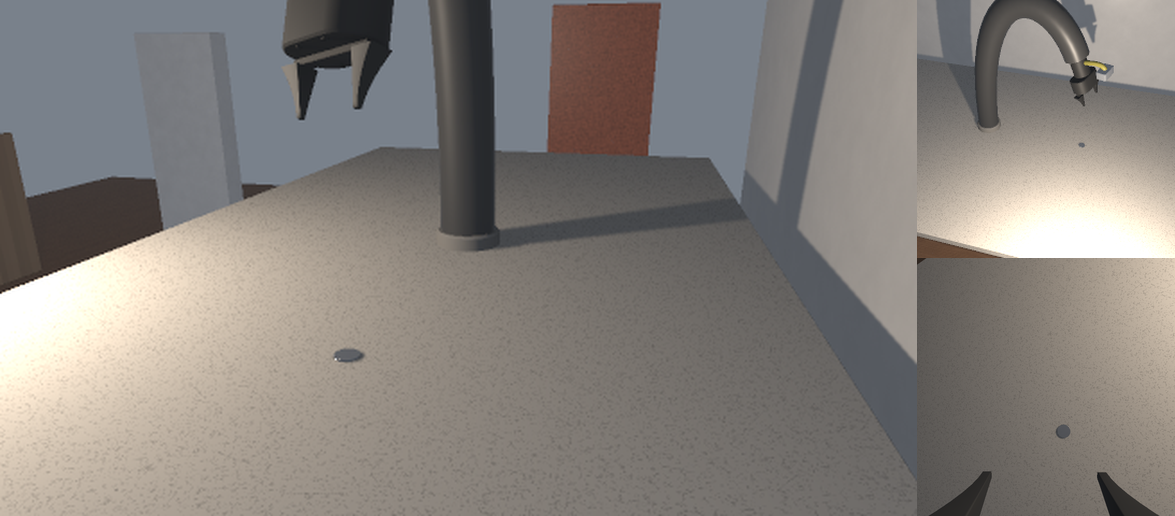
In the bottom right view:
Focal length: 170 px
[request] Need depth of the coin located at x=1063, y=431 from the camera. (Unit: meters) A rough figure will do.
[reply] 0.31 meters, roughly.
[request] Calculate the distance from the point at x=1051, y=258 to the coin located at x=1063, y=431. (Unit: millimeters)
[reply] Somewhere around 356 millimeters.
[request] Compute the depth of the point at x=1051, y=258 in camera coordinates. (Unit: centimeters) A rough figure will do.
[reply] I'd estimate 36 centimeters.
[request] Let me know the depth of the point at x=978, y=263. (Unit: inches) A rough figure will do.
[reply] It's 15 inches away.
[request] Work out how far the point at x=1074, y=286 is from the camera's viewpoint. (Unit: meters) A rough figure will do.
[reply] 0.34 meters.
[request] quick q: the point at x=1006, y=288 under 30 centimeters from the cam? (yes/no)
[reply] no
